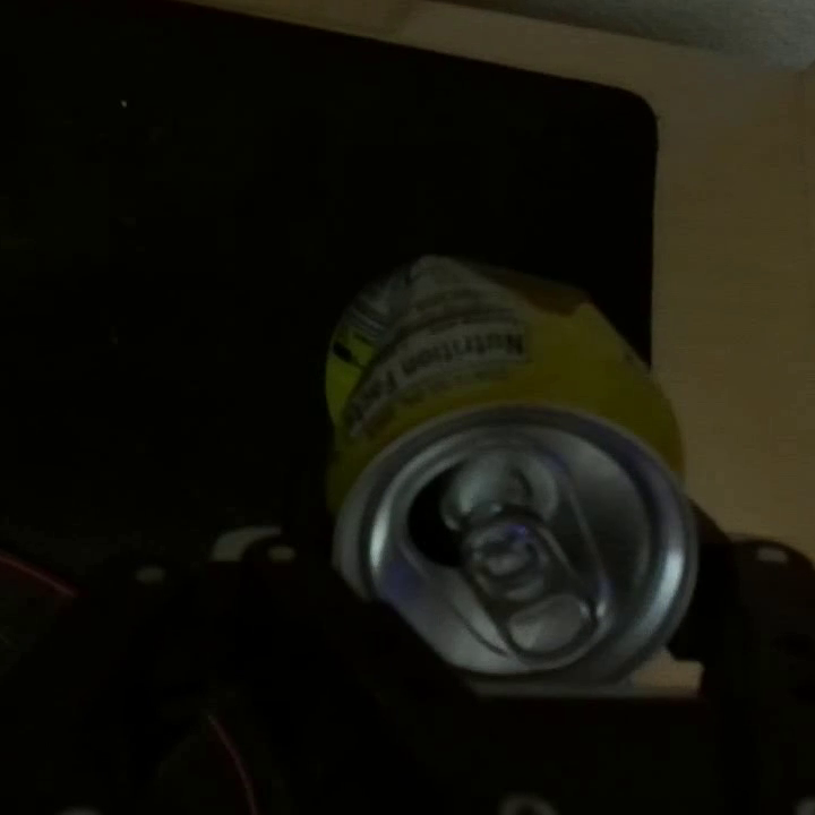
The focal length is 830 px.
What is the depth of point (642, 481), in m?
0.134
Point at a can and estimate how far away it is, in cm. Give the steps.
Pixel: (504, 494)
Edge pixels: (328, 471), (681, 467)
Size in pixels = √((681 − 328)² + (471 − 467)²) = 353 px
Real size ≈ 5.8 cm
Depth = focal length × real size / size in pixels = 830 × 5.8 / 353 = 13.6 cm
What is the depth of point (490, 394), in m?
0.135
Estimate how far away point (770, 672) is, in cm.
9.1
